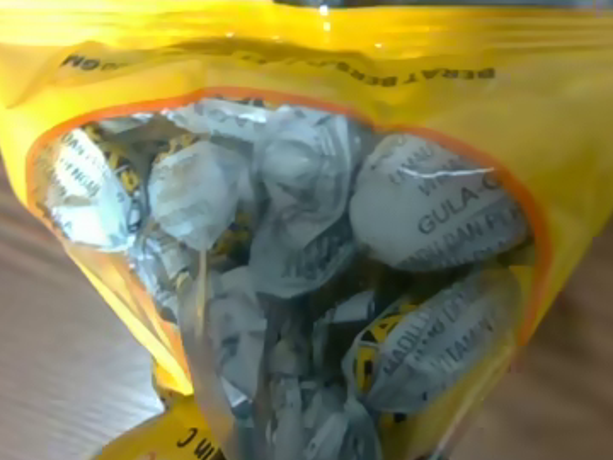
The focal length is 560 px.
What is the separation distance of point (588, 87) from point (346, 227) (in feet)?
0.127

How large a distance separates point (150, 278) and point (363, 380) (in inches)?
1.25

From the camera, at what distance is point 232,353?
6.8 centimetres

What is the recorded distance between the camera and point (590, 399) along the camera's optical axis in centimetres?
17.7

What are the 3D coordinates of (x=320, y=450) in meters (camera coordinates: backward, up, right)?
(-0.063, -0.025, 0.002)

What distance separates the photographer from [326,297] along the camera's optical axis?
69 millimetres

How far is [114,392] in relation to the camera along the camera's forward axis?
195 millimetres

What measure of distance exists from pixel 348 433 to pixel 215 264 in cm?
2.6

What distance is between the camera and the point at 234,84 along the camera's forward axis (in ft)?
0.241

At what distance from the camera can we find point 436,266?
6.9 cm

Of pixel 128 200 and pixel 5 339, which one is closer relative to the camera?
pixel 128 200

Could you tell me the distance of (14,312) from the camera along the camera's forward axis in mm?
195

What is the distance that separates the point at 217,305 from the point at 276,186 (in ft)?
0.055

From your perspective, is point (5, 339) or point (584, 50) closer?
point (584, 50)

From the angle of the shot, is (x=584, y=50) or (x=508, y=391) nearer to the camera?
(x=584, y=50)

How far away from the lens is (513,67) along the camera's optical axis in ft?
0.242

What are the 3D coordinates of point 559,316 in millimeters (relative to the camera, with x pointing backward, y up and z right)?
(-175, -28, 81)

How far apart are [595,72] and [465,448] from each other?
14.6 centimetres

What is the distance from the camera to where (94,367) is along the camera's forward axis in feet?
0.637

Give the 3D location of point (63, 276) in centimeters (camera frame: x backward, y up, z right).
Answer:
(-19.1, -1.6, -8.3)
